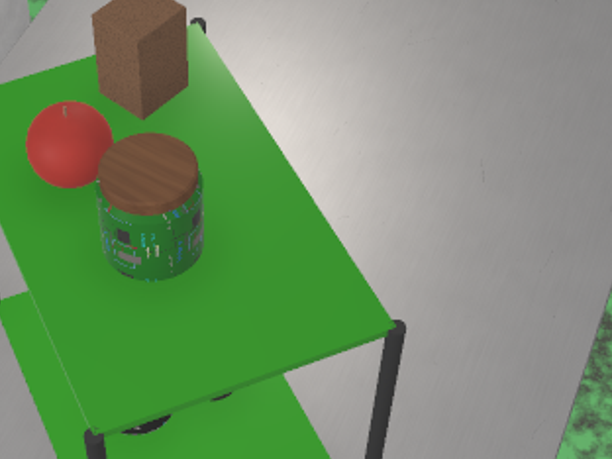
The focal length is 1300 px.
From the lens, the box at pixel x=142, y=50 is about 113.2 centimeters away.
Comparing how far the spot at pixel x=257, y=153 and the jar at pixel x=150, y=206 are from the camera, the farther is the spot at pixel x=257, y=153.
Seen from the camera, the spot at pixel x=283, y=104 lies at a depth of 167.3 centimeters.
The camera sees the spot at pixel x=524, y=299 at a depth of 148.6 centimeters.
The spot at pixel x=310, y=305 has a depth from the camera of 106.2 centimeters.
The distance from the camera to the spot at pixel x=77, y=448 is 131.9 centimeters.
